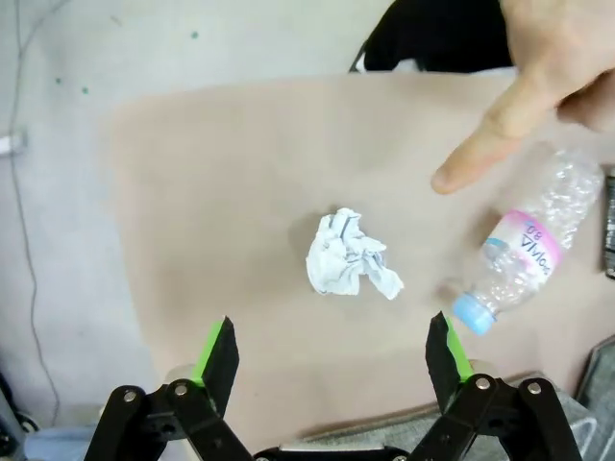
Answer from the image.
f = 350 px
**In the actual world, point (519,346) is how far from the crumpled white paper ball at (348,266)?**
20.2 cm

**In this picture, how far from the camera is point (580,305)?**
27.8 cm

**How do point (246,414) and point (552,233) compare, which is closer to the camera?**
Point (552,233)

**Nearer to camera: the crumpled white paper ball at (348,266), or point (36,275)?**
The crumpled white paper ball at (348,266)

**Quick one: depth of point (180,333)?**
23.4 cm

